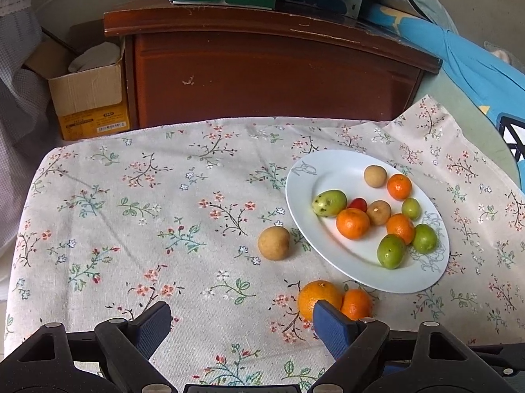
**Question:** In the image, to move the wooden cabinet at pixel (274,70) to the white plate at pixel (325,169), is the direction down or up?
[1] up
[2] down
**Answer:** 2

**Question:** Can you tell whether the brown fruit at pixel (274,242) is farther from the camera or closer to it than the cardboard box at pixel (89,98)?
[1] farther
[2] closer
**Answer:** 2

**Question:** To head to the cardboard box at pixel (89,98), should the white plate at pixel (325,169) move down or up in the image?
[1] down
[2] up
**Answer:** 2

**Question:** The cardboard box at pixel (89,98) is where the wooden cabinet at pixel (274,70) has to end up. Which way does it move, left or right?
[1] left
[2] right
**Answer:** 1

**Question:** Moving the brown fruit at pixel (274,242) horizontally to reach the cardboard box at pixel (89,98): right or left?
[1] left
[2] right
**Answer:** 1

